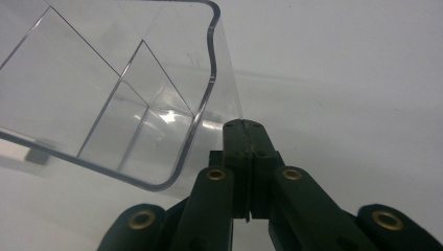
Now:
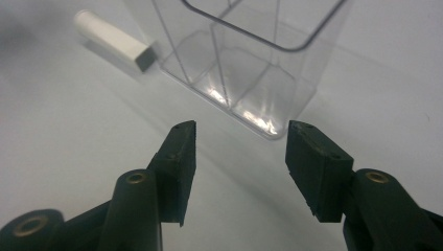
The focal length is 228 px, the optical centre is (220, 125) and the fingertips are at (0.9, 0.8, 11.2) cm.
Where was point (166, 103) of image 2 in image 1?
[77, 190]
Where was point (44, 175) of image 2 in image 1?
out of view
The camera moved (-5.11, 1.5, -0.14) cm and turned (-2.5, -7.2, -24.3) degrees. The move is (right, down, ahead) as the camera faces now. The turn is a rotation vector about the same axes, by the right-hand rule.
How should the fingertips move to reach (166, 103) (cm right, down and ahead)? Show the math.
In image 1: (77, 190)
Lens distortion: small
With the camera's turn undone = (77, 190) rotated by (2.5, 7.2, 24.3) degrees = (104, 122)
Parallax in x = 104 - 166 = -62 px
Pixels from centre = 104 - 220 = -116 px
Depth = (focal length × move right - pixels from centre × move ahead) / parallax = (228 × (-5.11) - (-116) × (-0.14)) / (-62) = (-1165.08 - 16.24) / (-62) = -1181.32 / (-62) = 19.1 cm
Right of the camera = (x - centre x) × depth / focal length = (166 - 220) × 19.1 / 228 = -4.5 cm
Down from the camera = (y - centre y) × depth / focal length = (103 - 125) × 19.1 / 228 = -1.8 cm
From the fingertips = (right, down, depth) - fingertips = (-4.5, -1.8, 19.1) - (0.9, 0.8, 11.2) = (-5.4, -2.6, 7.9) cm
Between the fingers? no
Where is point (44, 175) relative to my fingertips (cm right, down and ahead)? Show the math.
In image 1: out of view, so can't triangulate
Depth ≈ 17.3 cm
Right of the camera ≈ -13.6 cm
Down from the camera ≈ 3.8 cm
From the fingertips = (right, down, depth) - fingertips = (-13.6, 3.8, 17.3) - (0.9, 0.8, 11.2) = (-14.5, 3.0, 6.1) cm
Between the fingers? no
